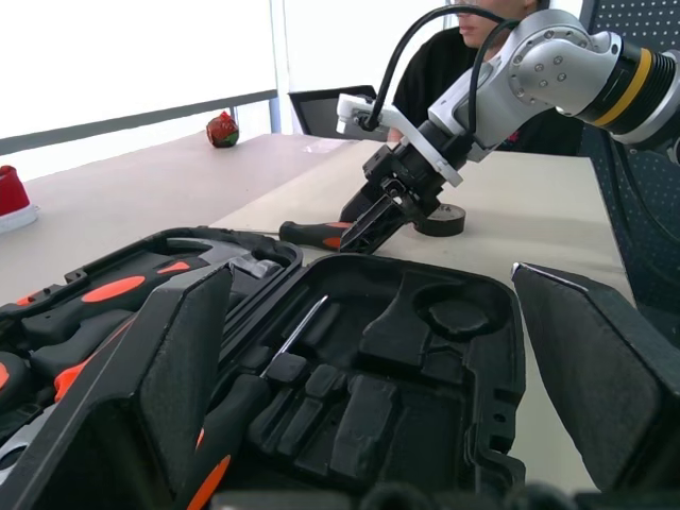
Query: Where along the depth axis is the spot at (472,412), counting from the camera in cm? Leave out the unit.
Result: 18.5
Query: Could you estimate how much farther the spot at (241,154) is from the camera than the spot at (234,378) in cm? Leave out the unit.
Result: 54.5
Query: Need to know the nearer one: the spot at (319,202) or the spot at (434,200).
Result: spot at (434,200)
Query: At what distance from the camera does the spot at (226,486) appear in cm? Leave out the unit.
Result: 17.0
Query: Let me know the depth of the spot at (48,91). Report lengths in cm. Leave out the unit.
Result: 82.6
